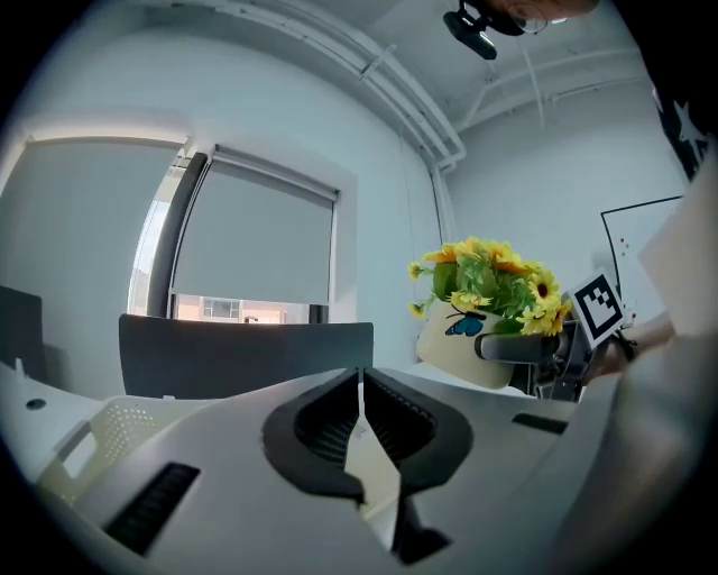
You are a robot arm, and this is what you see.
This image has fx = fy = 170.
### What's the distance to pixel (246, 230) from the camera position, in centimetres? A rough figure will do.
That's 64cm.

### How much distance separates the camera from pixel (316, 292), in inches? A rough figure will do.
It's roughly 33in from the lens.

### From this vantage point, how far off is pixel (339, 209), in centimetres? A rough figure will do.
93cm.

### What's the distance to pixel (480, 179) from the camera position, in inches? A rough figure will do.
The camera is 57in from pixel (480, 179).

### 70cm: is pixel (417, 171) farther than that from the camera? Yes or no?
yes

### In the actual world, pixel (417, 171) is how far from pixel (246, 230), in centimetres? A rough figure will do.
Just about 159cm.

